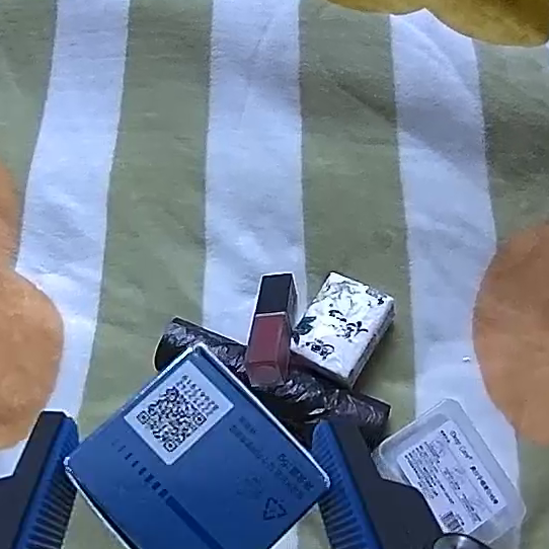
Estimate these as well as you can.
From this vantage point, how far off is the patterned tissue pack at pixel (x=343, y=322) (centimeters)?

37 centimeters

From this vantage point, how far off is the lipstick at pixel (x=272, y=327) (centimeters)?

36 centimeters

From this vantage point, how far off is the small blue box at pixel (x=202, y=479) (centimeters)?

11 centimeters

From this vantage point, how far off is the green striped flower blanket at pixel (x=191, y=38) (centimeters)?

47 centimeters

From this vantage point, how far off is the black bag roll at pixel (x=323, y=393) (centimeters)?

36 centimeters

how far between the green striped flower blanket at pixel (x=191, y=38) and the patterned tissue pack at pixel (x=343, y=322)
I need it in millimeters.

256 millimeters

